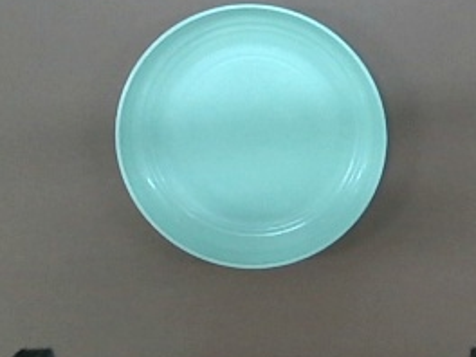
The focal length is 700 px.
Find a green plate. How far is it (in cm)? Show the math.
Position in the image: (253, 123)
Endpoints: (116, 137), (384, 137)
Size in the image = 384 − 116 = 268 px
Actual size ≈ 19.7 cm
Distance = focal length × actual size ÷ size in the image = 700 × 19.7 ÷ 268 = 51.5 cm
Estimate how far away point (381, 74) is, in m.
0.530
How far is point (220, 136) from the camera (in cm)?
53.3
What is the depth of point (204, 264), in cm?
55.3
